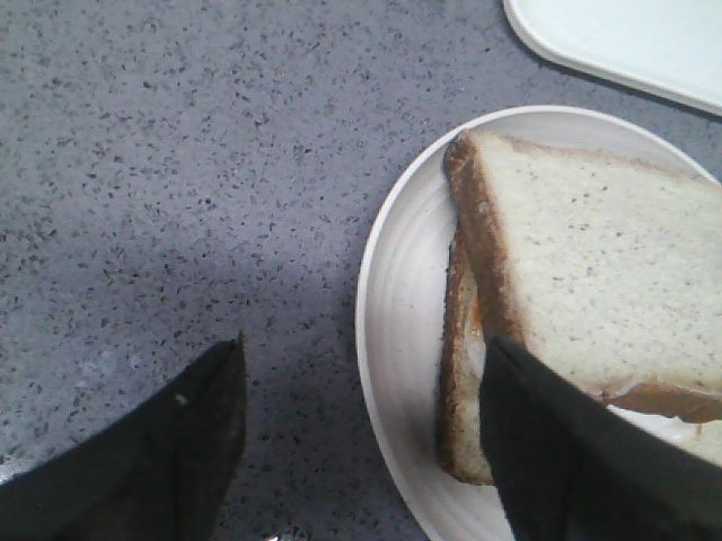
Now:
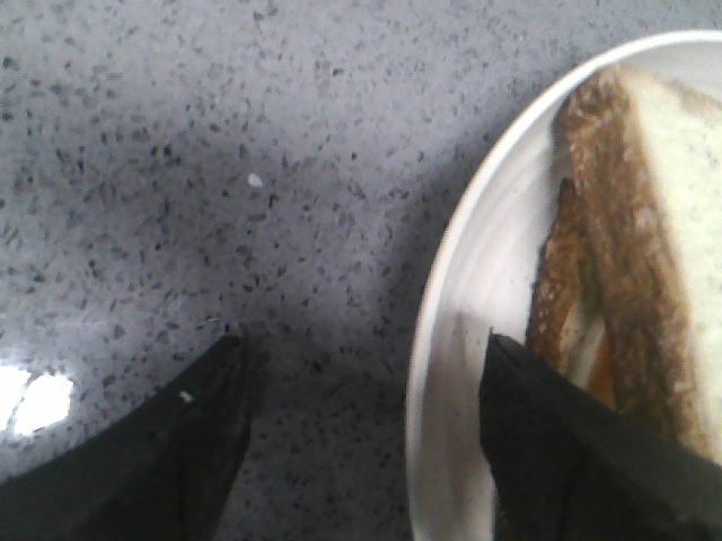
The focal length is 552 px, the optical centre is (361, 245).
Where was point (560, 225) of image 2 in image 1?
[457, 230]
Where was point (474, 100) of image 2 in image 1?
[397, 161]
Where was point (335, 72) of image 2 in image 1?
[308, 152]
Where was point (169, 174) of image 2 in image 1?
[213, 214]
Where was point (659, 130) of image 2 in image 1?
[495, 161]
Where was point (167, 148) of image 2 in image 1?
[211, 200]
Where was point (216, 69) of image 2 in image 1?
[237, 155]
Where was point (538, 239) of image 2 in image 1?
[447, 241]
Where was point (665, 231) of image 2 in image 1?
[494, 212]
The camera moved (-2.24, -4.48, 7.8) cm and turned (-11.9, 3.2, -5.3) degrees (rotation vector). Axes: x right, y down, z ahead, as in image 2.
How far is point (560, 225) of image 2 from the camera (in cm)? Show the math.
In image 1: (457, 230)
Lens distortion: small
Without the rotation = (457, 230) rotated by (11.9, -3.2, 5.3) degrees = (434, 121)
Shift in x = 434 - 560 = -126 px
Pixels from centre = 434 - 361 = 73 px
Depth = (focal length · move right - pixels from centre · move ahead) / shift = (552 · (-2.24) - 73 · 7.8) / (-126) = (-1236.48 - 569.4) / (-126) = -1805.88 / (-126) = 14.3 cm
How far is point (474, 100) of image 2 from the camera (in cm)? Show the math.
In image 1: (397, 161)
Lens distortion: small
Without the rotation = (397, 161) rotated by (11.9, -3.2, 5.3) degrees = (381, 41)
Shift in x = 381 - 474 = -93 px
Pixels from centre = 381 - 361 = 20 px
Depth = (focal length · move right - pixels from centre · move ahead) / shift = (552 · (-2.24) - 20 · 7.8) / (-93) = (-1236.48 - 156) / (-93) = -1392.48 / (-93) = 15.0 cm
